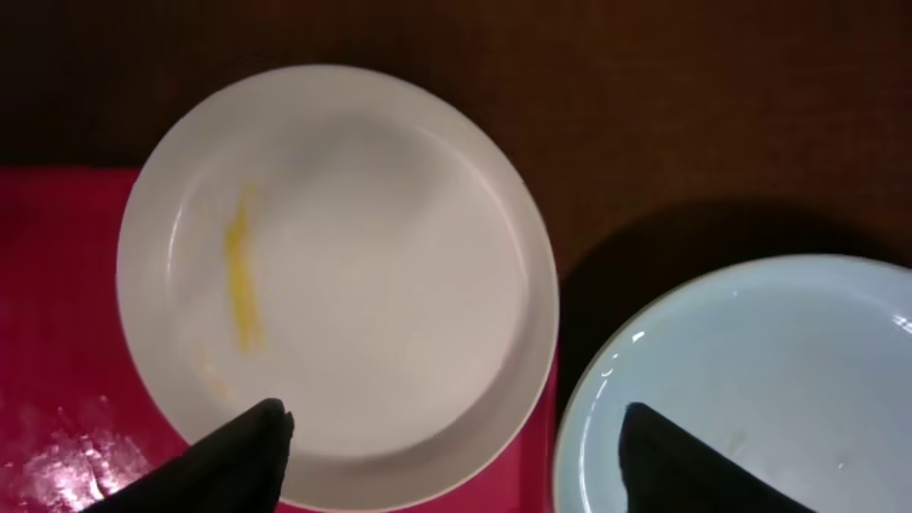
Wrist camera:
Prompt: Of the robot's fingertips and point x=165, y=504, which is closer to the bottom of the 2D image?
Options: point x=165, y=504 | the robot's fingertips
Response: point x=165, y=504

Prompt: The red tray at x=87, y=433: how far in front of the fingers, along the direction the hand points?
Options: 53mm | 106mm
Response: 106mm

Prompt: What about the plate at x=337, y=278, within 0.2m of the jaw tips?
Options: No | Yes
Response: Yes

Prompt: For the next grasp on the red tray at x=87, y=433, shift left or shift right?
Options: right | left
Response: left

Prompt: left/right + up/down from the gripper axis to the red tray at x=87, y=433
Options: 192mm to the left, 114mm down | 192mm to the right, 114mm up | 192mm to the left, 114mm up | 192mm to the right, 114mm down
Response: 192mm to the left, 114mm down

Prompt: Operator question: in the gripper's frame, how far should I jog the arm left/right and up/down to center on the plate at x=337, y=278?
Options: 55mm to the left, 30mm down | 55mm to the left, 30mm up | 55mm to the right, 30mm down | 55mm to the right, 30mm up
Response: 55mm to the left, 30mm down

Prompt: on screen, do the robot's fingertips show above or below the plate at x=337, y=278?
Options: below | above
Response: below

